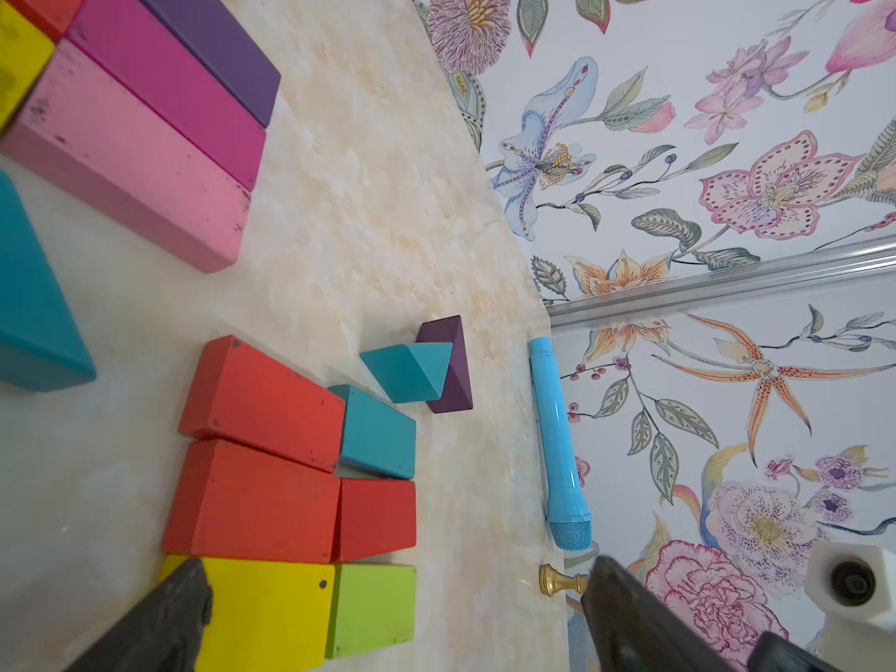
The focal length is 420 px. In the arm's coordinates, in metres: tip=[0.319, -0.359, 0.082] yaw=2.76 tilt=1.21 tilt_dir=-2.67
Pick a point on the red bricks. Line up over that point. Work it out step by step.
Red bricks: pixel (256, 493)
Spot straight below the gripper: (233, 563)
Offset right in the picture ≈ 0.006 m
Offset up in the picture ≈ 0.019 m
Picture right, in the arm's axes = (cos(yaw), sin(yaw)) = (cos(2.76), sin(2.76)) = (-0.928, 0.372)
Picture up, in the arm's axes = (-sin(yaw), cos(yaw)) = (-0.372, -0.928)
Move = offset right × picture right + offset up × picture up = 0.006 × (-0.928, 0.372) + 0.019 × (-0.372, -0.928) = (-0.013, -0.015) m
Goal = tip + move = (0.319, -0.359) + (-0.013, -0.015) = (0.306, -0.374) m
Distance to move = √((-0.013)² + (-0.015)²) = 0.01985 m
Already lined up (within 0.02 m)? 0.01985 < 0.02, so yes
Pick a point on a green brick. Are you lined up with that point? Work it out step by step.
Green brick: pixel (372, 609)
Spot straight below the gripper: (233, 563)
Offset right in the picture ≈ 0.072 m
Offset up in the picture ≈ -0.025 m
Picture right, in the arm's axes = (cos(yaw), sin(yaw)) = (cos(2.76), sin(2.76)) = (-0.928, 0.372)
Picture up, in the arm's axes = (-sin(yaw), cos(yaw)) = (-0.372, -0.928)
Move = offset right × picture right + offset up × picture up = 0.072 × (-0.928, 0.372) + (-0.025) × (-0.372, -0.928) = (-0.058, 0.050) m
Goal = tip + move = (0.319, -0.359) + (-0.058, 0.050) = (0.261, -0.309) m
Distance to move = √((-0.058)² + 0.050²) = 0.077 m
Lined up (within 0.02 m)? 0.077 ≥ 0.02, so no
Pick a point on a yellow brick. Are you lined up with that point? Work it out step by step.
Yellow brick: pixel (268, 621)
Spot straight below the gripper: (233, 563)
Offset right in the picture ≈ 0.015 m
Offset up in the picture ≈ -0.017 m
Picture right, in the arm's axes = (cos(yaw), sin(yaw)) = (cos(2.76), sin(2.76)) = (-0.928, 0.372)
Picture up, in the arm's axes = (-sin(yaw), cos(yaw)) = (-0.372, -0.928)
Move = offset right × picture right + offset up × picture up = 0.015 × (-0.928, 0.372) + (-0.017) × (-0.372, -0.928) = (-0.008, 0.021) m
Goal = tip + move = (0.319, -0.359) + (-0.008, 0.021) = (0.311, -0.338) m
Distance to move = √((-0.008)² + 0.021²) = 0.022 m
Lined up (within 0.02 m)? 0.022 ≥ 0.02, so no
